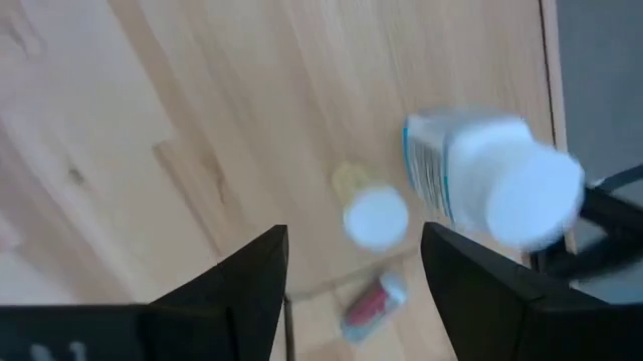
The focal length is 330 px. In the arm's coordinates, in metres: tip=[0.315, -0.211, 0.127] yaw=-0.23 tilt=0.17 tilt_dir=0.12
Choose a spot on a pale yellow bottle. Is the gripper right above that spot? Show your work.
Pale yellow bottle: pixel (376, 211)
Spot straight below the gripper: (320, 170)
Offset right in the image ~ 0.014 m
Offset up in the image ~ -0.002 m
Image right, in the arm's axes = (cos(yaw), sin(yaw)) = (cos(-0.23), sin(-0.23)) = (0.974, -0.228)
Image up, in the arm's axes = (-sin(yaw), cos(yaw)) = (0.228, 0.974)
Move = offset right * image right + offset up * image up = 0.014 * (0.974, -0.228) + (-0.002) * (0.228, 0.974) = (0.013, -0.005) m
New position = tip + move = (0.315, -0.211) + (0.013, -0.005) = (0.328, -0.216) m
Distance to move = sqrt(0.013**2 + (-0.005)**2) = 0.014 m
Lined up (within 0.02 m)? 0.014 < 0.02, so yes
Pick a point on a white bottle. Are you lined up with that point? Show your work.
White bottle: pixel (494, 178)
Spot straight below the gripper: (320, 170)
Offset right in the image ~ 0.050 m
Offset up in the image ~ 0.017 m (measured in the arm's xy plane; from this camera angle, the point appears below the landing spot)
Image right, in the arm's axes = (cos(yaw), sin(yaw)) = (cos(-0.23), sin(-0.23)) = (0.974, -0.228)
Image up, in the arm's axes = (-sin(yaw), cos(yaw)) = (0.228, 0.974)
Move = offset right * image right + offset up * image up = 0.050 * (0.974, -0.228) + 0.017 * (0.228, 0.974) = (0.053, 0.005) m
New position = tip + move = (0.315, -0.211) + (0.053, 0.005) = (0.368, -0.206) m
Distance to move = sqrt(0.053**2 + 0.005**2) = 0.053 m
Lined up (within 0.02 m)? 0.053 >= 0.02, so no
